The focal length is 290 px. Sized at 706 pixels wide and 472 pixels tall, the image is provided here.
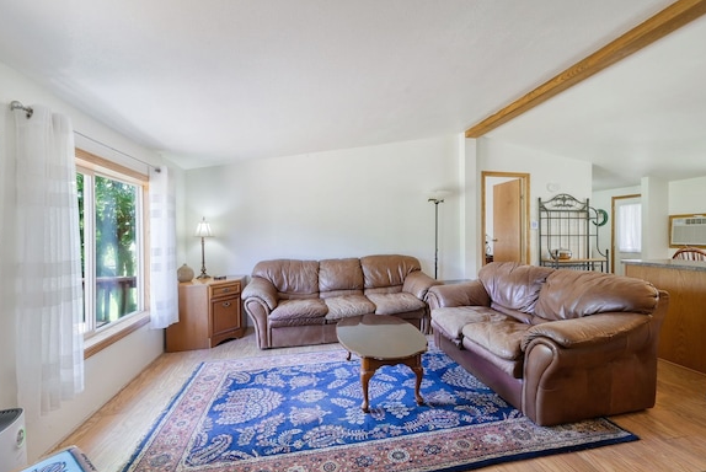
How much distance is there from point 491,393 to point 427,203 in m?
2.71

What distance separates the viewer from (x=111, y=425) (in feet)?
6.43

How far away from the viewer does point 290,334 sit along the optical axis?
320 cm

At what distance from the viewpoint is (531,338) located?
1.84 m

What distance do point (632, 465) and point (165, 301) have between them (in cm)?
359

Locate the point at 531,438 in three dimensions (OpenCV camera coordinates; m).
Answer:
(1.06, 1.19, 1.73)

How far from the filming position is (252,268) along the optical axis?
13.1 feet

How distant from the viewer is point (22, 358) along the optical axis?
1.52 m

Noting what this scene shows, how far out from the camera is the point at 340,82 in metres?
2.16

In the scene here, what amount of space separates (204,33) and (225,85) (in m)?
0.51

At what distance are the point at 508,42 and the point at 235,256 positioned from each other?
3675 mm

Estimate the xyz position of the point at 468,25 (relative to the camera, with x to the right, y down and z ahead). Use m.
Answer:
(0.70, -1.28, 1.75)

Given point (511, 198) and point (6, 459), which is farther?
point (511, 198)

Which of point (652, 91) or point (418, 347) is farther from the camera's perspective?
point (652, 91)

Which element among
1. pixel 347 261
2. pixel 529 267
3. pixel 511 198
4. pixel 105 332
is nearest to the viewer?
pixel 105 332

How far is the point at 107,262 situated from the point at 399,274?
10.1 feet

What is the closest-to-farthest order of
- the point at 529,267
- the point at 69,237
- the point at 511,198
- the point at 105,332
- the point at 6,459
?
the point at 6,459 < the point at 69,237 < the point at 105,332 < the point at 529,267 < the point at 511,198

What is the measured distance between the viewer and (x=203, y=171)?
391 cm

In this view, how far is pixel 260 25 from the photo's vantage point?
4.69 ft

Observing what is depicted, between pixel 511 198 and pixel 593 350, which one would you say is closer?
pixel 593 350

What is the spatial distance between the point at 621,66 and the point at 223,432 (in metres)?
3.91

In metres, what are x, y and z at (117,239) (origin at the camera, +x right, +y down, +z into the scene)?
(-2.13, 0.03, 2.71)

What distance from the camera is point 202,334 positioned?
321cm
